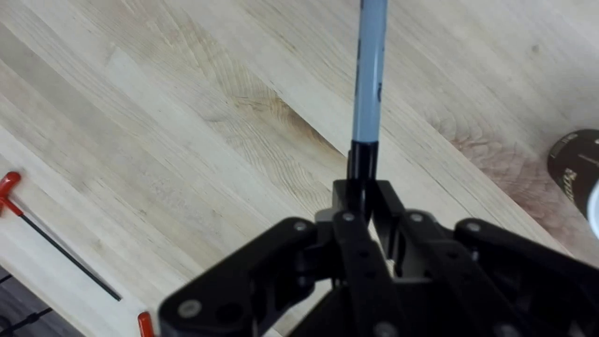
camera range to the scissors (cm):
scissors not found
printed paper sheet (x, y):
printed paper sheet not visible
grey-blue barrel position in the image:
(370, 75)
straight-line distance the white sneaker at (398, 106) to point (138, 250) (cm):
not in this picture
